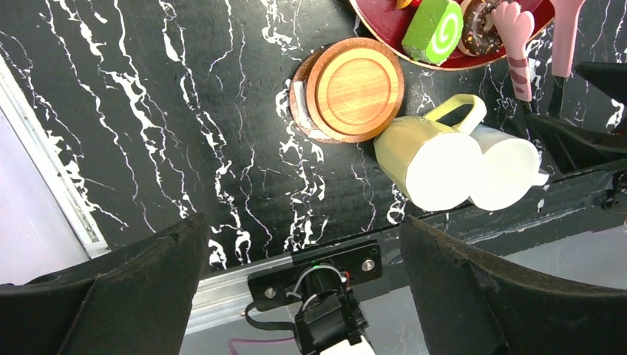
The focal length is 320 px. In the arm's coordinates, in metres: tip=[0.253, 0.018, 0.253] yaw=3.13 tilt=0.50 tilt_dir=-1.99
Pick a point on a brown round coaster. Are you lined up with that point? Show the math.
Brown round coaster: at (356, 83)
Spot straight below the gripper: (260, 112)
Error right in the picture ≈ 0.096 m
Error up in the picture ≈ 0.035 m
Picture right, in the arm's axes = (cos(yaw), sin(yaw)) = (cos(3.13), sin(3.13)) = (-1.000, 0.012)
Picture up, in the arm's axes = (-sin(yaw), cos(yaw)) = (-0.012, -1.000)
Move = error right · picture right + error up · picture up = 0.096 · (-1.000, 0.012) + 0.035 · (-0.012, -1.000) = (-0.096, -0.034) m
Target = tip + move = (0.253, 0.018) + (-0.096, -0.034) = (0.157, -0.016) m
Distance to move = √((-0.096)² + (-0.034)²) = 0.102 m
Lined up (within 0.02 m)? 0.102 ≥ 0.02, so no
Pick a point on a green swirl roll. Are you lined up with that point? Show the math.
Green swirl roll: at (434, 31)
Spot straight below the gripper: (260, 112)
Error right in the picture ≈ 0.170 m
Error up in the picture ≈ 0.085 m
Picture right, in the arm's axes = (cos(yaw), sin(yaw)) = (cos(3.13), sin(3.13)) = (-1.000, 0.012)
Picture up, in the arm's axes = (-sin(yaw), cos(yaw)) = (-0.012, -1.000)
Move = error right · picture right + error up · picture up = 0.170 · (-1.000, 0.012) + 0.085 · (-0.012, -1.000) = (-0.171, -0.083) m
Target = tip + move = (0.253, 0.018) + (-0.171, -0.083) = (0.082, -0.065) m
Distance to move = √((-0.171)² + (-0.083)²) = 0.190 m
Lined up (within 0.02 m)? 0.190 ≥ 0.02, so no
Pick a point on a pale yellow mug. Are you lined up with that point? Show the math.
Pale yellow mug: at (429, 158)
Spot straight below the gripper: (260, 112)
Error right in the picture ≈ 0.146 m
Error up in the picture ≈ -0.024 m
Picture right, in the arm's axes = (cos(yaw), sin(yaw)) = (cos(3.13), sin(3.13)) = (-1.000, 0.012)
Picture up, in the arm's axes = (-sin(yaw), cos(yaw)) = (-0.012, -1.000)
Move = error right · picture right + error up · picture up = 0.146 · (-1.000, 0.012) + (-0.024) · (-0.012, -1.000) = (-0.146, 0.026) m
Target = tip + move = (0.253, 0.018) + (-0.146, 0.026) = (0.107, 0.044) m
Distance to move = √((-0.146)² + 0.026²) = 0.148 m
Lined up (within 0.02 m)? 0.148 ≥ 0.02, so no
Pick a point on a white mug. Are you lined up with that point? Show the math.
White mug: at (512, 174)
Spot straight below the gripper: (260, 112)
Error right in the picture ≈ 0.272 m
Error up in the picture ≈ -0.060 m
Picture right, in the arm's axes = (cos(yaw), sin(yaw)) = (cos(3.13), sin(3.13)) = (-1.000, 0.012)
Picture up, in the arm's axes = (-sin(yaw), cos(yaw)) = (-0.012, -1.000)
Move = error right · picture right + error up · picture up = 0.272 · (-1.000, 0.012) + (-0.060) · (-0.012, -1.000) = (-0.271, 0.063) m
Target = tip + move = (0.253, 0.018) + (-0.271, 0.063) = (-0.018, 0.081) m
Distance to move = √((-0.271)² + 0.063²) = 0.278 m
Lined up (within 0.02 m)? 0.278 ≥ 0.02, so no
